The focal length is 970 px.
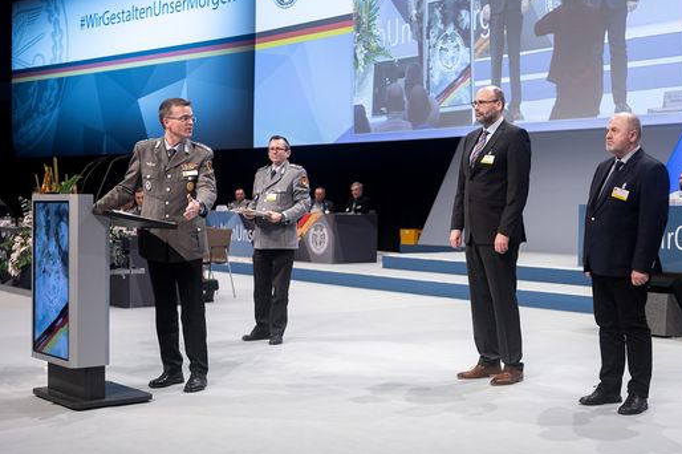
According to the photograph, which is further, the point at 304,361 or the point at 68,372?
the point at 304,361

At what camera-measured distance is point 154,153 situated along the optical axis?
485 centimetres

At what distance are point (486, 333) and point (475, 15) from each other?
314 inches

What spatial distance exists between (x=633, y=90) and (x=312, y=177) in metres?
7.24

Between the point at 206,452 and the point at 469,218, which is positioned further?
the point at 469,218

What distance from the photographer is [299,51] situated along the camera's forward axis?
1504 centimetres

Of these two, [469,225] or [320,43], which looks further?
[320,43]

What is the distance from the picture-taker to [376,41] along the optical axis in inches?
542

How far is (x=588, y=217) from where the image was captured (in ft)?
15.2

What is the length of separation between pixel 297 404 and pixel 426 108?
29.7 feet

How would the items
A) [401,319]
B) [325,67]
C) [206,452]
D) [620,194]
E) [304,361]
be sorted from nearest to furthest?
[206,452] → [620,194] → [304,361] → [401,319] → [325,67]

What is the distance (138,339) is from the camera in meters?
6.81

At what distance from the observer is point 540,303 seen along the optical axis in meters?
8.98

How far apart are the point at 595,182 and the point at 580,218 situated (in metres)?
5.50

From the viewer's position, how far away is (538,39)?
39.4 feet

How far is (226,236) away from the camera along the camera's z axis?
970cm

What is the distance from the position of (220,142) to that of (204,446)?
45.0 feet

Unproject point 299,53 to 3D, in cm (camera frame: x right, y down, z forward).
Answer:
(-64, -267, 1504)

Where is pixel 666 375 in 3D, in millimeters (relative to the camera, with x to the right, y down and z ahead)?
(1857, 843, 5526)

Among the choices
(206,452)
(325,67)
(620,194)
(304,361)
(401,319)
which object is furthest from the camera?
(325,67)

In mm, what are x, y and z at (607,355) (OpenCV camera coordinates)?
(1270, 611, 4634)

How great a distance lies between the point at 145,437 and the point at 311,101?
11305mm

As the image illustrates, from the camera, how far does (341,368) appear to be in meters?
5.67
